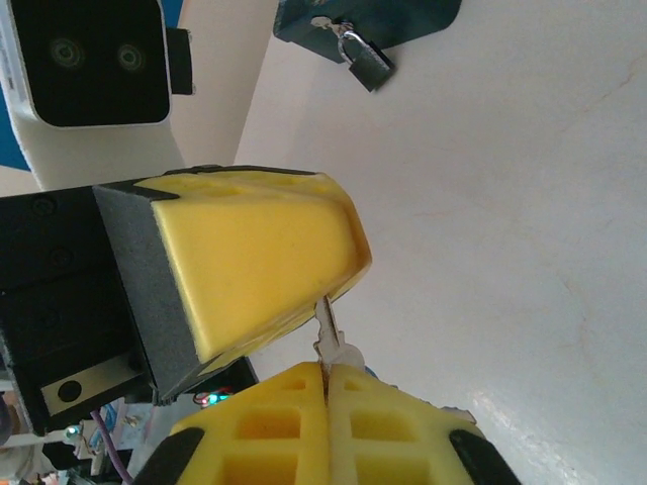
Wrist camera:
Q1. How far back from the lens is pixel x=118, y=418 (cm)?
A1. 76.5 cm.

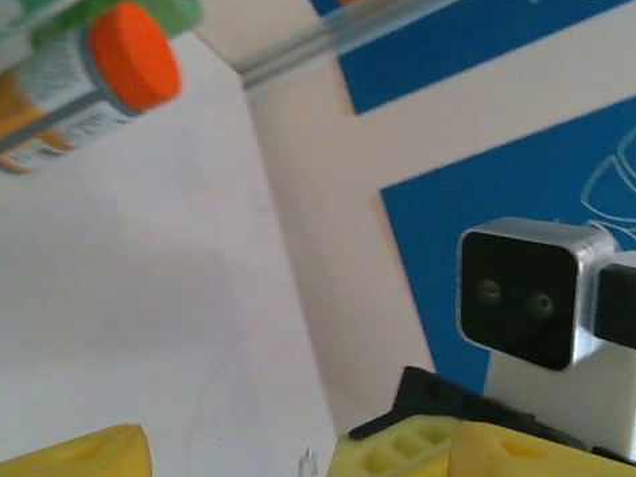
Q2. How far back from the lens is the orange-capped bottle near x=74, y=74 (cm)?
A2. 25.2 cm.

